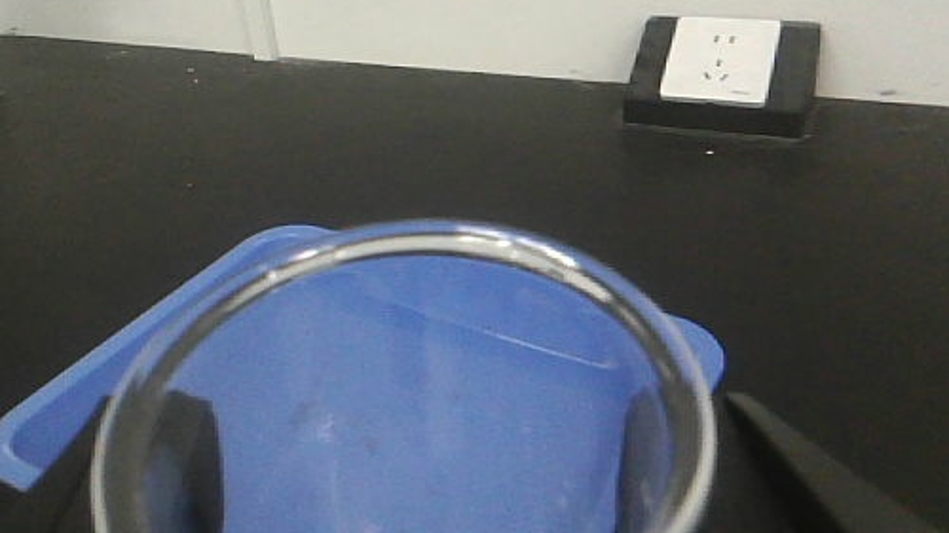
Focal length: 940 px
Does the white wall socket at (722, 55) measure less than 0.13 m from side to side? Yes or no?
yes
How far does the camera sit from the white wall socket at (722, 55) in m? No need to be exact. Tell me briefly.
The depth is 0.81 m.
